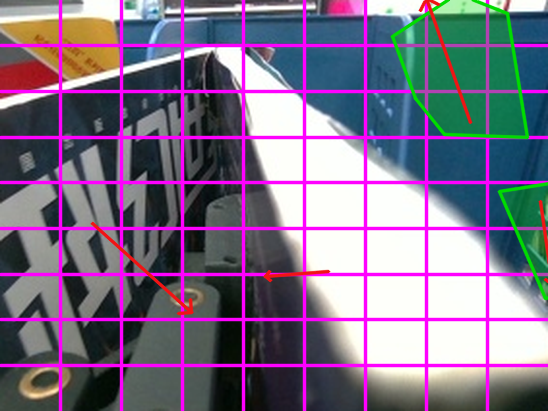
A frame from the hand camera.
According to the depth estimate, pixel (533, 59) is 20.7 centimetres from the camera.
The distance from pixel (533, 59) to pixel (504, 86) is 1.5 centimetres.
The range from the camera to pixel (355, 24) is 20.5 centimetres.
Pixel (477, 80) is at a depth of 21.2 centimetres.
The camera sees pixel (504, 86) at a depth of 21.2 centimetres.
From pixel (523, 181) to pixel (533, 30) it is 7.1 centimetres.
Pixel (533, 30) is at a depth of 20.3 centimetres.
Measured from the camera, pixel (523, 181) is 22.6 centimetres away.
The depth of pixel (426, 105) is 21.8 centimetres.
